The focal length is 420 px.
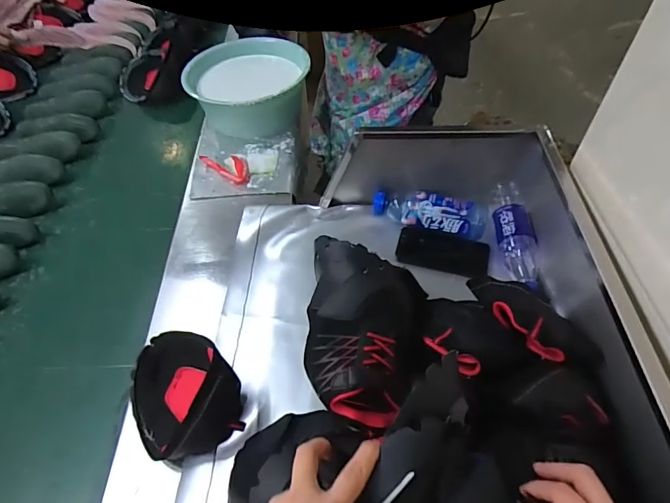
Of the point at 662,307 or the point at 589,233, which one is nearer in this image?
the point at 662,307

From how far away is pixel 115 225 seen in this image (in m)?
0.92

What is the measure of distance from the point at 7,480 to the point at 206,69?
2.993ft

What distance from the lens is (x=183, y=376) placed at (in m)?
0.64

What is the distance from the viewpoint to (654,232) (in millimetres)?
494

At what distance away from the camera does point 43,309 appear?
811mm

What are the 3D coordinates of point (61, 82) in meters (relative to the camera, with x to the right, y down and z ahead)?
(-0.762, -0.470, 1.177)

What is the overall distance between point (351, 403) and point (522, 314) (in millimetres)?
243

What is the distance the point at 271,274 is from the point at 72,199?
54.6 centimetres

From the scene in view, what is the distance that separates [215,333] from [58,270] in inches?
15.68

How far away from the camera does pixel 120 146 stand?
107.4 cm

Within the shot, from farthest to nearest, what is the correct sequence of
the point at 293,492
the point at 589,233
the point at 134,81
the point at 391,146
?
the point at 134,81
the point at 391,146
the point at 589,233
the point at 293,492

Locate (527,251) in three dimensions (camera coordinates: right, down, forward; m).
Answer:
(0.342, 0.001, 0.744)

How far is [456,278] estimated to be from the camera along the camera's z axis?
2.526 feet

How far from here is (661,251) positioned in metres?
0.48

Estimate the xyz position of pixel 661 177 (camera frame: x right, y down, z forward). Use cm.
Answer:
(37.5, -8.4, 48.0)

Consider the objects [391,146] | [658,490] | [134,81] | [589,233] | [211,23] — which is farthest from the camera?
[211,23]

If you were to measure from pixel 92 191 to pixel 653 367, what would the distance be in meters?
1.08

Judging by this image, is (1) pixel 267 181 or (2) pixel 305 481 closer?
(2) pixel 305 481

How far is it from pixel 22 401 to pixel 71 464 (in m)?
0.14

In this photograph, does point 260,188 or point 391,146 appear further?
point 260,188

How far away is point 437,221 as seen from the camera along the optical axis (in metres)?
0.77

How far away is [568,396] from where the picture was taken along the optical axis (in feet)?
1.57
